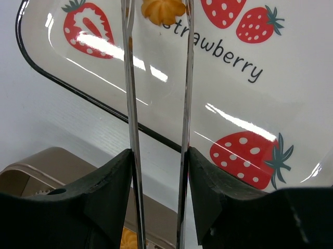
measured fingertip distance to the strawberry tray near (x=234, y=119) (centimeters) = 9.7
